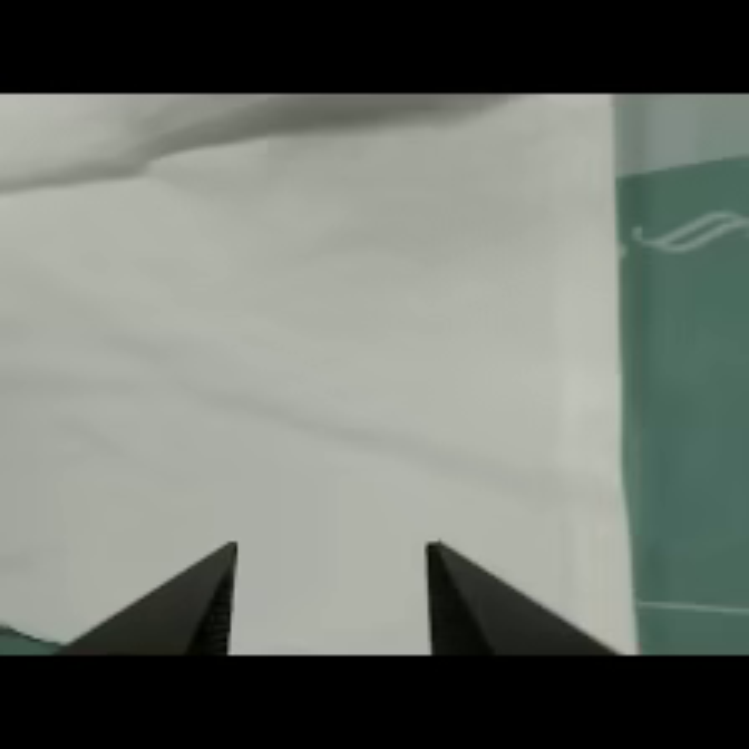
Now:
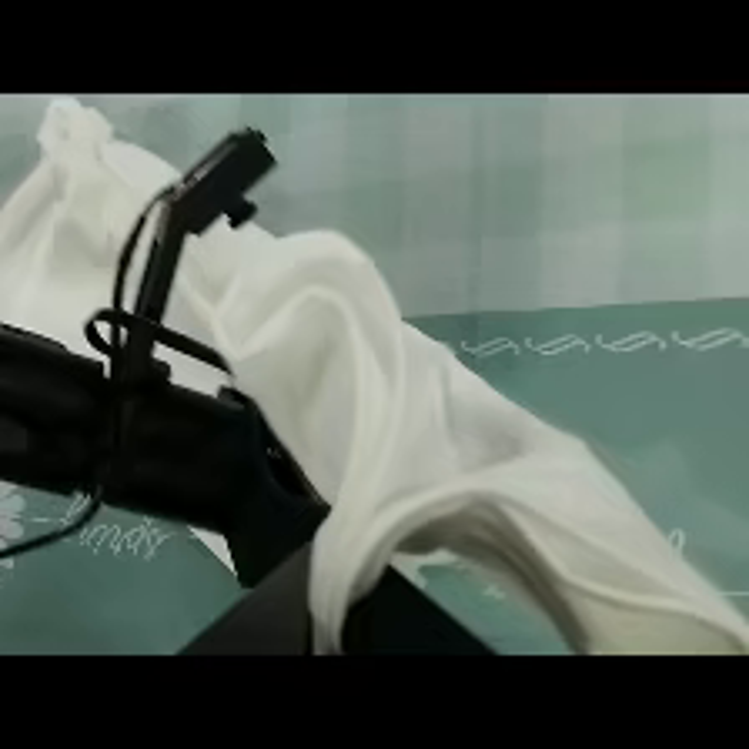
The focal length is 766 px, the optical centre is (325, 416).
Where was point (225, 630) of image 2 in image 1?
on the gripper
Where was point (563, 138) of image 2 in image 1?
out of view
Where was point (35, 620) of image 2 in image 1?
out of view
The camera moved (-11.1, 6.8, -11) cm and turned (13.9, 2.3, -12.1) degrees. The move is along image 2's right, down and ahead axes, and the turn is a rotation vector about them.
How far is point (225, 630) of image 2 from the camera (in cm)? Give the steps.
Match in image 1: it moves with the camera, so can't triangulate
Depth by eye ≈ 14.0 cm
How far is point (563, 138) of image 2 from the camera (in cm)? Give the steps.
Match in image 1: out of view, so can't triangulate
Depth by eye ≈ 39.2 cm
